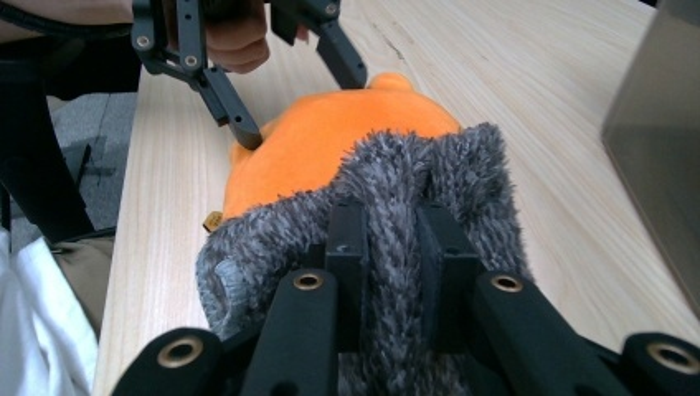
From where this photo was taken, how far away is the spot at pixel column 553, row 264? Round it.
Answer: about 21 centimetres
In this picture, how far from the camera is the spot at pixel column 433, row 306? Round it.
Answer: about 7 centimetres
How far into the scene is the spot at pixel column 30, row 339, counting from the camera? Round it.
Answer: about 25 centimetres
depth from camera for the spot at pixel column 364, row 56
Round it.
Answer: about 38 centimetres
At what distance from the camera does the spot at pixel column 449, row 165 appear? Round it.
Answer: about 9 centimetres
